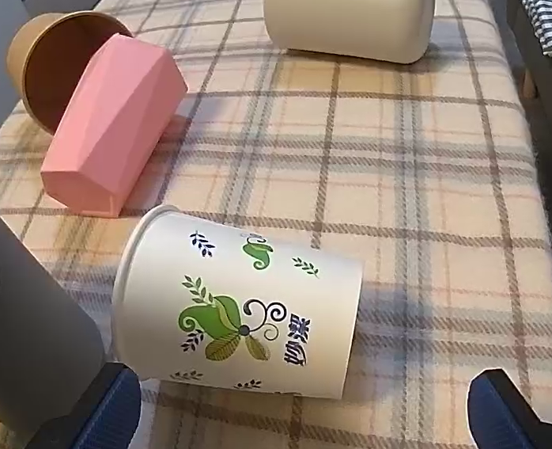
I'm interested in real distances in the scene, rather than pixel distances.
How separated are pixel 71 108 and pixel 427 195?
20.1cm

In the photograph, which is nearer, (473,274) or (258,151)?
(473,274)

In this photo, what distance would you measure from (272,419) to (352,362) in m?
0.041

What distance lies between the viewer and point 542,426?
0.263 ft

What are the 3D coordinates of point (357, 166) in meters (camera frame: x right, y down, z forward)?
(0.044, -0.032, 0.262)

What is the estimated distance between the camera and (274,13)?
300mm

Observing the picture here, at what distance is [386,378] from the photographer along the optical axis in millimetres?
188

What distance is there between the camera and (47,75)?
290 millimetres

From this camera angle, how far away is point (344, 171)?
0.858ft

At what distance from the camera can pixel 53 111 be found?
0.301 metres

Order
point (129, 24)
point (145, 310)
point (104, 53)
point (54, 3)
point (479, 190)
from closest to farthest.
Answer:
point (145, 310) → point (479, 190) → point (104, 53) → point (129, 24) → point (54, 3)

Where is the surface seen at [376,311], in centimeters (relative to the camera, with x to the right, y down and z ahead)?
(4.4, 3.8, 20.8)

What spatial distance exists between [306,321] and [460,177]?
0.451 feet

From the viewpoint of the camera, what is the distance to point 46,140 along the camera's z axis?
1.097 ft

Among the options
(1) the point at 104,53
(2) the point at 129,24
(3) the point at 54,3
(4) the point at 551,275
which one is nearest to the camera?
(4) the point at 551,275

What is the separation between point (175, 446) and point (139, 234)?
91 mm

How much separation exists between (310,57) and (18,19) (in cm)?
144.0

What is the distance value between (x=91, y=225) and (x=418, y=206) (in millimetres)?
184

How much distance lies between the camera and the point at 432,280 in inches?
8.32

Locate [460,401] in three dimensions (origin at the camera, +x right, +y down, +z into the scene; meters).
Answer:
(0.073, 0.070, 0.175)

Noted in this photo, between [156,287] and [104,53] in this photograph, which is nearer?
[156,287]

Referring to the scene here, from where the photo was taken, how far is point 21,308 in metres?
0.166
